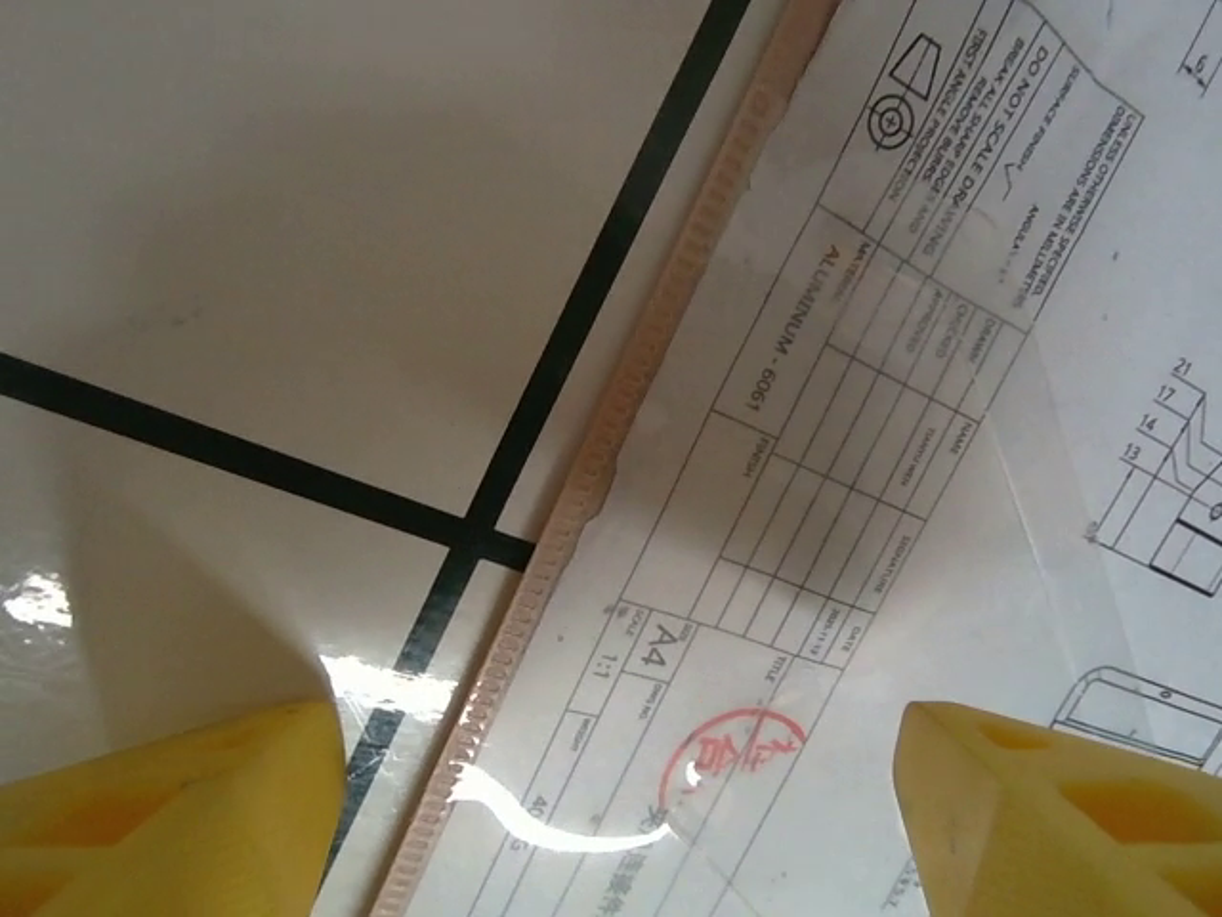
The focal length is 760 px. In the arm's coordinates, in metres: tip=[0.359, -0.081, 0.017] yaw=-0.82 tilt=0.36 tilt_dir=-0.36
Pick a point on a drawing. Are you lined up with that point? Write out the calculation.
Drawing: pixel (1159, 524)
Where the gripper would land: (595, 694)
Error right in the picture ≈ 0.096 m
Error up in the picture ≈ 0.014 m
Picture right, in the arm's axes = (cos(yaw), sin(yaw)) = (cos(-0.82), sin(-0.82)) = (0.682, -0.731)
Picture up, in the arm's axes = (-sin(yaw), cos(yaw)) = (0.731, 0.682)
Move = error right × picture right + error up × picture up = 0.096 × (0.682, -0.731) + 0.014 × (0.731, 0.682) = (0.076, -0.061) m
New position = tip + move = (0.359, -0.081) + (0.076, -0.061) = (0.435, -0.142) m
Distance to move = √(0.076² + (-0.061)²) = 0.097 m
Lined up (within 0.02 m)? 0.097 ≥ 0.02, so no
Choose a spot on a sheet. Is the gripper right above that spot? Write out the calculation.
Sheet: pixel (923, 459)
Where the gripper would land: (595, 694)
Error right in the picture ≈ 0.048 m
Error up in the picture ≈ 0.029 m
Picture right, in the arm's axes = (cos(yaw), sin(yaw)) = (cos(-0.82), sin(-0.82)) = (0.682, -0.731)
Picture up, in the arm's axes = (-sin(yaw), cos(yaw)) = (0.731, 0.682)
Move = error right × picture right + error up × picture up = 0.048 × (0.682, -0.731) + 0.029 × (0.731, 0.682) = (0.054, -0.015) m
New position = tip + move = (0.359, -0.081) + (0.054, -0.015) = (0.413, -0.096) m
Distance to move = √(0.054² + (-0.015)²) = 0.056 m
Lined up (within 0.02 m)? 0.056 ≥ 0.02, so no
